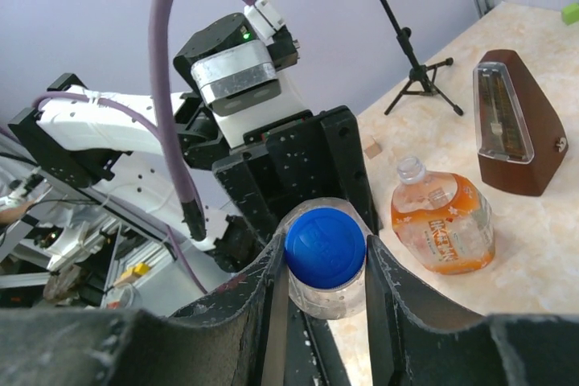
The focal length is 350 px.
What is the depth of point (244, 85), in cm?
18.2
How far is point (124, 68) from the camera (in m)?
0.69
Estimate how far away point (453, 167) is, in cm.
60.4
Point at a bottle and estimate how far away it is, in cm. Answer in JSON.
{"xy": [442, 227], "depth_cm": 41.1}
